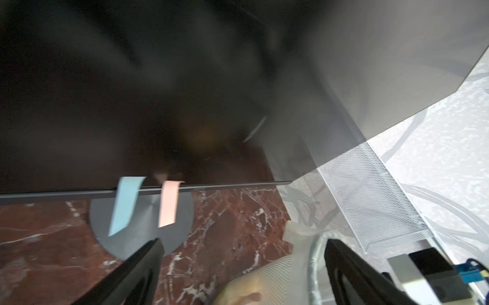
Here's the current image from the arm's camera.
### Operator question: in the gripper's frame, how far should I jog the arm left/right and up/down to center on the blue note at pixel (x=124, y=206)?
0.126 metres to the left and 0.042 metres down

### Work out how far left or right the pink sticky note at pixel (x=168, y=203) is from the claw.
0.096 metres to the left

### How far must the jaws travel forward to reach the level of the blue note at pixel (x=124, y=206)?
0.075 metres

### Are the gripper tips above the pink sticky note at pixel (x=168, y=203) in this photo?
no

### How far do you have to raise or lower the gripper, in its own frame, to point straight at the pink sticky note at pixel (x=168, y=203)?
0.067 metres down

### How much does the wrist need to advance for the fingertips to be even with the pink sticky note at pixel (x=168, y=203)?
0.106 metres

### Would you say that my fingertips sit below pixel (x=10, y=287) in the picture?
no

